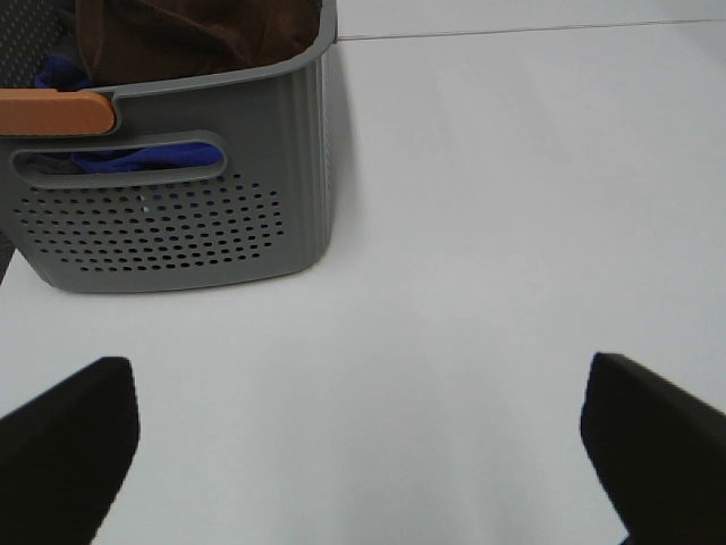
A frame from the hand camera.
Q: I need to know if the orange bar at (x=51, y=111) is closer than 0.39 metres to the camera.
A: Yes
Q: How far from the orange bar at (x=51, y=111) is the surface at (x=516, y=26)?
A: Approx. 0.574 metres
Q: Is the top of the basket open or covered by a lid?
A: Open, with no lid
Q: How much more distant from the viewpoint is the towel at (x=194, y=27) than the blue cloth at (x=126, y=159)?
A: Approx. 0.139 metres
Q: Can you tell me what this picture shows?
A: A grey plastic basket holding brown and blue fabric sits on a plain white surface, with an orange piece at its left side and two dark gripper fingers in the lower corners.
